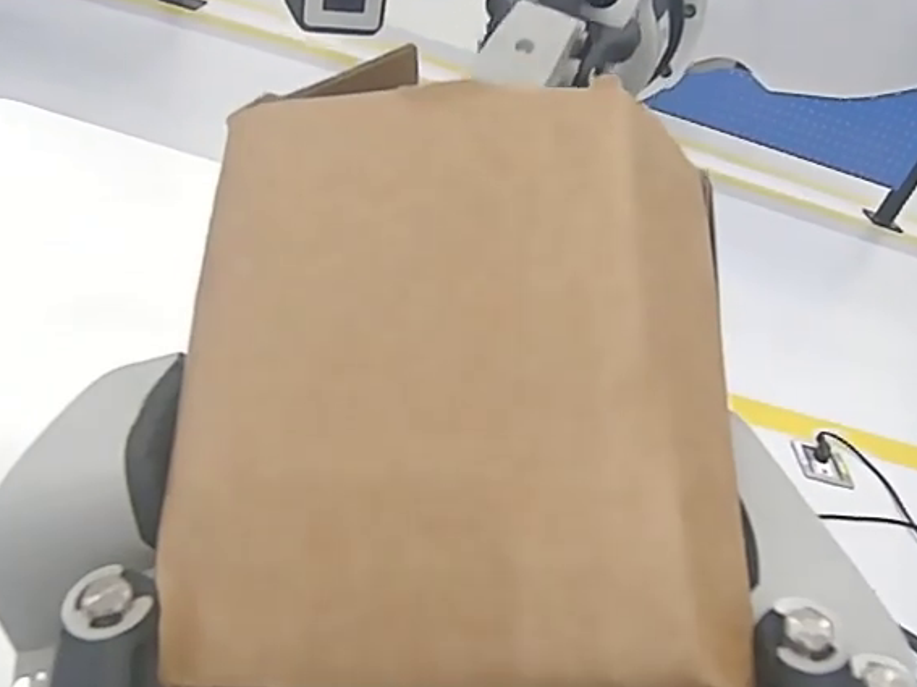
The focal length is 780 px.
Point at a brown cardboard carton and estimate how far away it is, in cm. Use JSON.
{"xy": [452, 482], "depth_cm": 8.8}
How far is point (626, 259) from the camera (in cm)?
9.6
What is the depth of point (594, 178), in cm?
10.0
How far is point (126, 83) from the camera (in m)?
2.16
